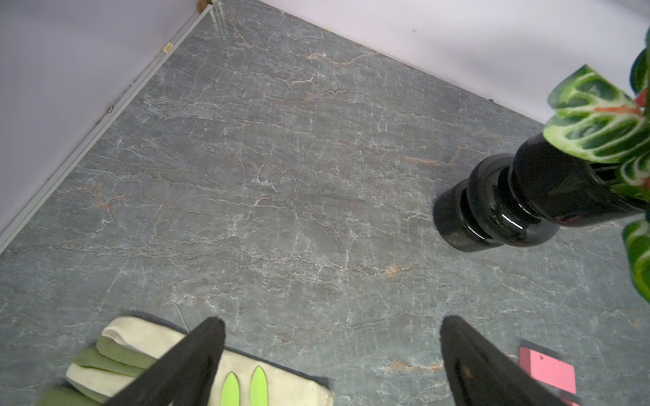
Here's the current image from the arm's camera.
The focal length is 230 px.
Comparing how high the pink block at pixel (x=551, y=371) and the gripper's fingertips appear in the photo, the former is lower.
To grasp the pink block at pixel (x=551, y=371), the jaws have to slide right.
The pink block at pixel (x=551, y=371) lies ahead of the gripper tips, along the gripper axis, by 3.7 inches.
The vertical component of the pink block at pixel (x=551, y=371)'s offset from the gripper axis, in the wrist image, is 8.1 inches down.
